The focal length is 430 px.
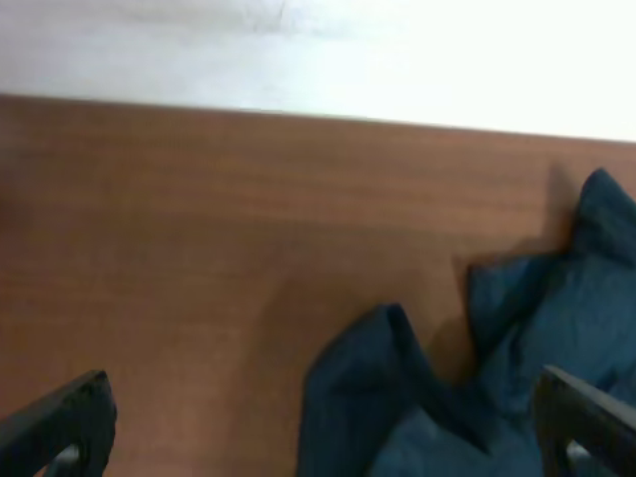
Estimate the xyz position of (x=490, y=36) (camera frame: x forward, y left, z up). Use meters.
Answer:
(0.422, -0.172, 0.201)

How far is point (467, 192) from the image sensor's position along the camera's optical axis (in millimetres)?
500

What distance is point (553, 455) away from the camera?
8.6cm

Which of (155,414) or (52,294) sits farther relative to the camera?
(52,294)

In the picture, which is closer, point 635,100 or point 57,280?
point 57,280

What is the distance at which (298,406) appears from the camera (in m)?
0.387

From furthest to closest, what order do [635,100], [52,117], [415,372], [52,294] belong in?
[52,117]
[635,100]
[52,294]
[415,372]

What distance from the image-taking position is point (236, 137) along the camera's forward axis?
521 mm

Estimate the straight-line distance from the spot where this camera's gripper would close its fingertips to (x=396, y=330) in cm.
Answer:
30.1

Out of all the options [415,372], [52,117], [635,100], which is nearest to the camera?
[415,372]

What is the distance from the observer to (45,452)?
7.3 cm

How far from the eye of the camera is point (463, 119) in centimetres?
53.0

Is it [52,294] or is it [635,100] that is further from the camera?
[635,100]

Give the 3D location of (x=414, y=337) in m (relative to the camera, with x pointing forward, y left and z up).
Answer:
(0.384, -0.086, -0.088)

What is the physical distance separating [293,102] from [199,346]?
30.1 cm

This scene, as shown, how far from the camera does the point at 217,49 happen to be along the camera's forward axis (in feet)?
1.500

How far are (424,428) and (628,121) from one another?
471mm

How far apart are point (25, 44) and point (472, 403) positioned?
57.8 centimetres

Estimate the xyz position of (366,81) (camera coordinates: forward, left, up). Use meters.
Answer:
(0.484, -0.055, 0.177)

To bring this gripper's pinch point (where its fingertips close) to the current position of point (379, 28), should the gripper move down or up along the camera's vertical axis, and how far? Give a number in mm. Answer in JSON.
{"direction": "up", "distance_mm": 241}

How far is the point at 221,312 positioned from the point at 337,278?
0.393 feet

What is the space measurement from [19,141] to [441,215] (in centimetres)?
49.7

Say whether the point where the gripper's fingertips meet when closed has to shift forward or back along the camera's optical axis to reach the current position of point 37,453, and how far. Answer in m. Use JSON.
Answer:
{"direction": "back", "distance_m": 0.024}

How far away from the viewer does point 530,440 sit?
1.162 feet

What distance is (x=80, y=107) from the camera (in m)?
0.530

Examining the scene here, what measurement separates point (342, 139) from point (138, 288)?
286mm

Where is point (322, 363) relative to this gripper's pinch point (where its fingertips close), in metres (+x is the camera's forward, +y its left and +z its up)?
(0.263, -0.003, -0.070)
